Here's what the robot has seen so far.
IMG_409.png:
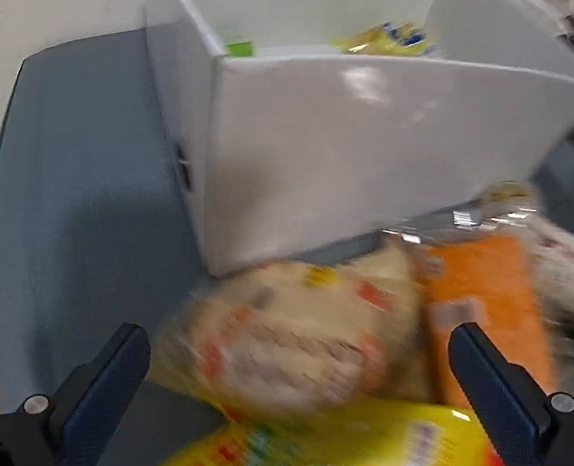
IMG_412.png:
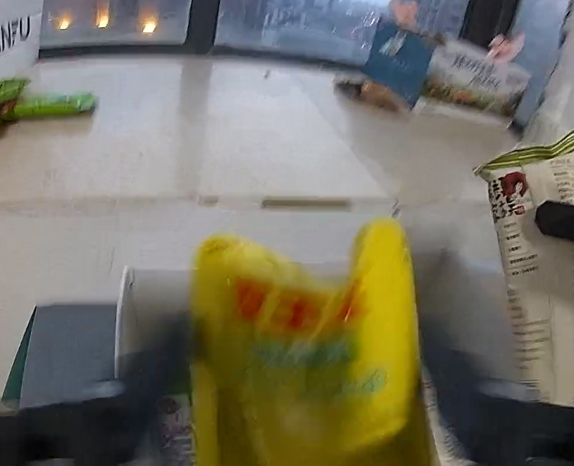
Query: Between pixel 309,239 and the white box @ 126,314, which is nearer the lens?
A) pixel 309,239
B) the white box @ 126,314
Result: B) the white box @ 126,314
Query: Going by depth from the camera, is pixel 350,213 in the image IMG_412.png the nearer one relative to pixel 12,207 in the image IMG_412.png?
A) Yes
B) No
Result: B) No
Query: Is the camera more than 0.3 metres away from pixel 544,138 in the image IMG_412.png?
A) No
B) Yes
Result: B) Yes
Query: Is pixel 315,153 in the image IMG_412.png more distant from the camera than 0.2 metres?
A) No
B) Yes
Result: B) Yes
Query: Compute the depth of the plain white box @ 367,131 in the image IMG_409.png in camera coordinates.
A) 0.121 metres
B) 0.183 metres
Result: A) 0.121 metres
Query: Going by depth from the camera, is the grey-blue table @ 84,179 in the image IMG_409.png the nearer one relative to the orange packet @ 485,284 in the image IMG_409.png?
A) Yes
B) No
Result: B) No
